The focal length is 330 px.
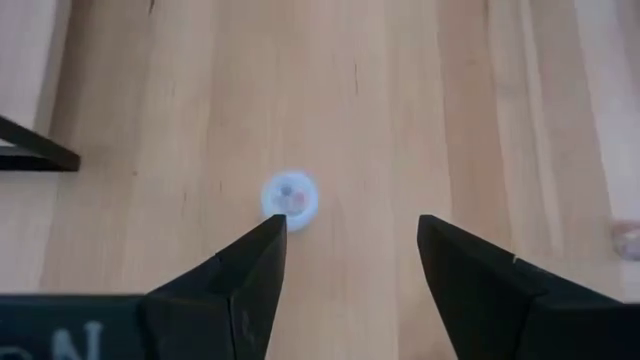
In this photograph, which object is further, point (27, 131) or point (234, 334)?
point (27, 131)

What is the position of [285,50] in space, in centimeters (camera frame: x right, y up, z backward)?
(-2.9, 10.4, -26.1)

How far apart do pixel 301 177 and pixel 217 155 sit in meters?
0.086

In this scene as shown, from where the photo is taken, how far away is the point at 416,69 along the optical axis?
0.277 meters

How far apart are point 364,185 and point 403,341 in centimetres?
11.4

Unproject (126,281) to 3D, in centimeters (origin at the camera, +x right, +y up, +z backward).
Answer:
(-12.7, -6.7, -20.7)

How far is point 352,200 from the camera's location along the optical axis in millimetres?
242

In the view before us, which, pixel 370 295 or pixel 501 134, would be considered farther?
pixel 501 134

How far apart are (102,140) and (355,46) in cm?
20.7

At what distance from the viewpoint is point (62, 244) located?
20.6 centimetres

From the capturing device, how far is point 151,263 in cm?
21.2

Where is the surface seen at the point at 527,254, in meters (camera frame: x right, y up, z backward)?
(0.164, -0.060, -0.254)

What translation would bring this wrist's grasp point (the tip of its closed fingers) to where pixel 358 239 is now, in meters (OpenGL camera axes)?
(0.017, -0.026, -0.127)

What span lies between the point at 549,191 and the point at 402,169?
0.131 m

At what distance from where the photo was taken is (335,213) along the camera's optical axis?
0.781ft

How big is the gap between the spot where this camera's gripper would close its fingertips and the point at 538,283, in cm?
5.6

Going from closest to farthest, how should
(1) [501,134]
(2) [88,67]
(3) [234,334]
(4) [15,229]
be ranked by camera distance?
(3) [234,334] < (4) [15,229] < (2) [88,67] < (1) [501,134]

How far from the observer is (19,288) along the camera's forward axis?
197mm

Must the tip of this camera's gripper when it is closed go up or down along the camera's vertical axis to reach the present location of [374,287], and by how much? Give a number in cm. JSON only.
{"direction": "down", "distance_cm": 5.9}

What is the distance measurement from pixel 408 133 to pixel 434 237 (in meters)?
0.182

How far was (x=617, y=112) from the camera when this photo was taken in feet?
0.981

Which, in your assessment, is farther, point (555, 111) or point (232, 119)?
point (555, 111)

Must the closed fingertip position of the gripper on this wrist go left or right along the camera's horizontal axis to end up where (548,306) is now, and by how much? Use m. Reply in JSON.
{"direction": "right", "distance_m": 0.028}

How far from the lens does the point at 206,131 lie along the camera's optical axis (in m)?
0.237

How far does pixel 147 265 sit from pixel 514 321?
0.708 ft

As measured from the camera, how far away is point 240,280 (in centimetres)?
6.7

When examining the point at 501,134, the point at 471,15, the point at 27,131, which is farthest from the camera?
the point at 471,15
